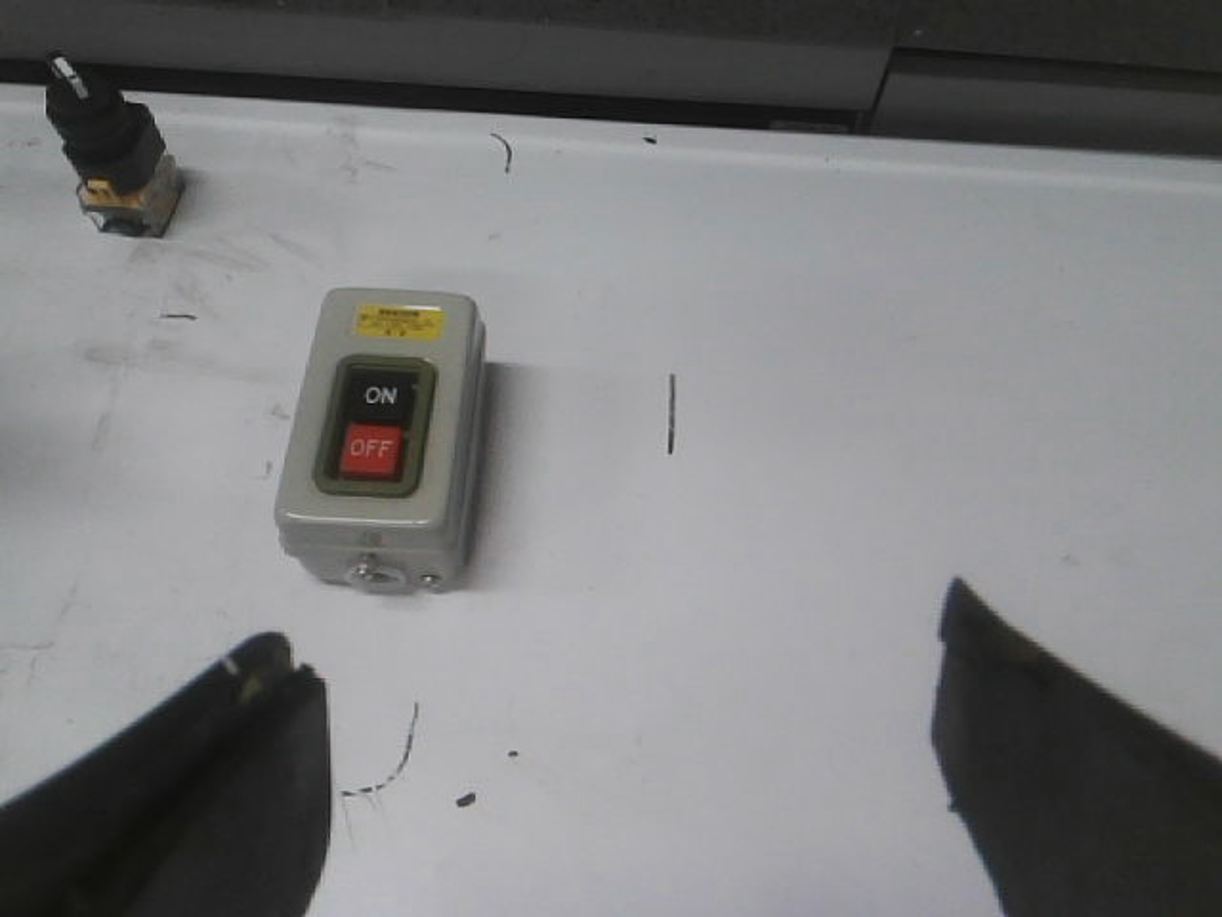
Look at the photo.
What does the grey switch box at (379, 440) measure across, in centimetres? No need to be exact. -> 6 cm.
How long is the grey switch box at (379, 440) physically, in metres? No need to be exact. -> 0.11 m.
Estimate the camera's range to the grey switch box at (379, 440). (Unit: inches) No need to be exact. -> 12 in.
